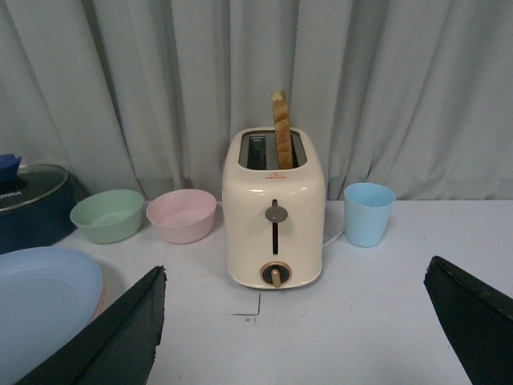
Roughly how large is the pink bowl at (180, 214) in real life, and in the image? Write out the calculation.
Real span ≈ 11.4 cm
Edges: (147, 216), (214, 216)
Span in the image = 214 − 147 = 67 px
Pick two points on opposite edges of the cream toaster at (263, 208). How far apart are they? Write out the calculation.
Real span ≈ 12.2 cm
Edges: (223, 208), (324, 208)
Span in the image = 324 − 223 = 101 px
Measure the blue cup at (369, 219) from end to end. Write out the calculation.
Real span ≈ 10.2 cm
Edges: (369, 183), (369, 246)
Span in the image = 246 − 183 = 63 px
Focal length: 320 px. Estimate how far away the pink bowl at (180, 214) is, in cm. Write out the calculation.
Distance from the camera = focal length × real span / span in the image = 320 × 11.4 / 67 = 54.4 cm
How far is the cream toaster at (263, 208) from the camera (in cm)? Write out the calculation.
Distance from the camera = focal length × real span / span in the image = 320 × 12.2 / 101 = 38.7 cm
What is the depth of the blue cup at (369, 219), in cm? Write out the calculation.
Distance from the camera = focal length × real span / span in the image = 320 × 10.2 / 63 = 51.8 cm
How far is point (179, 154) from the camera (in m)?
0.569
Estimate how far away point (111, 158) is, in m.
0.576
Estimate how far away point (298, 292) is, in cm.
43.1
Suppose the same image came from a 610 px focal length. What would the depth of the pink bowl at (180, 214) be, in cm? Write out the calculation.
Distance from the camera = focal length × real span / span in the image = 610 × 11.4 / 67 = 103.8 cm
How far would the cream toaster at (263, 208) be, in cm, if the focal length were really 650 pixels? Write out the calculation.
Distance from the camera = focal length × real span / span in the image = 650 × 12.2 / 101 = 78.5 cm
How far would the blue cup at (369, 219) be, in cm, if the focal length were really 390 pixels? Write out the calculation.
Distance from the camera = focal length × real span / span in the image = 390 × 10.2 / 63 = 63.1 cm
